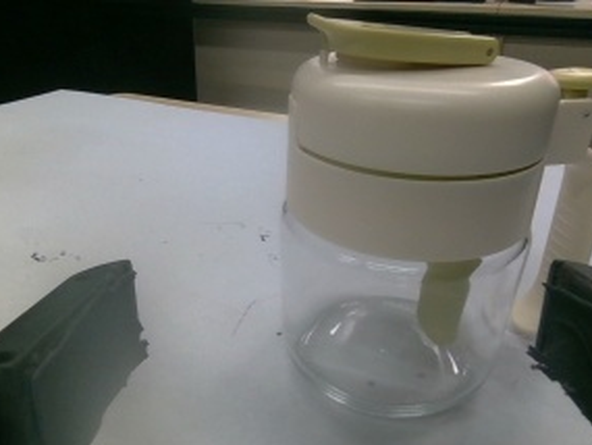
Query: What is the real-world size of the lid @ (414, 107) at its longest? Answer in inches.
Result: 2.8 inches
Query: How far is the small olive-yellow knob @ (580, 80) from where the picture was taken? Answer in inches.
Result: 5.4 inches
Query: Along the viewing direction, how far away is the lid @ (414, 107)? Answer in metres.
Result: 0.109 metres
